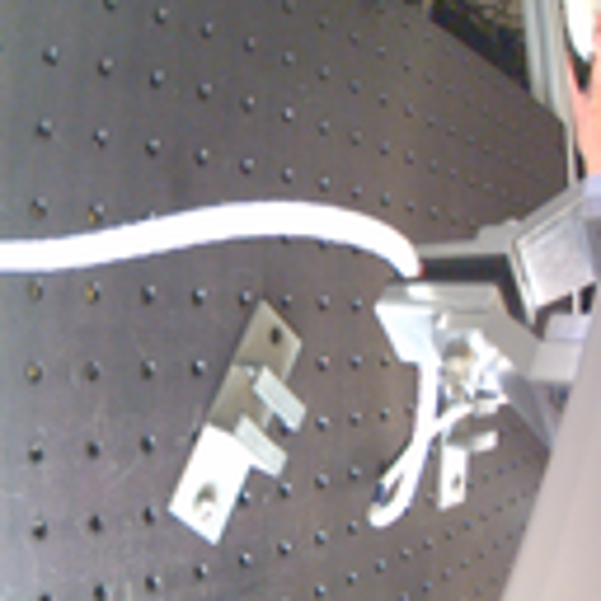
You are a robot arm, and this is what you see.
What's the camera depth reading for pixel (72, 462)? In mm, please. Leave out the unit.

188

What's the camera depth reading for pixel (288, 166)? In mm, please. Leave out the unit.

258

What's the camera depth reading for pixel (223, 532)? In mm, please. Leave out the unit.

230

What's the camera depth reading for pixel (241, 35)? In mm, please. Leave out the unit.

241

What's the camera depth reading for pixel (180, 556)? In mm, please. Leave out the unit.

216

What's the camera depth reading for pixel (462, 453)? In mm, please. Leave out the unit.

347

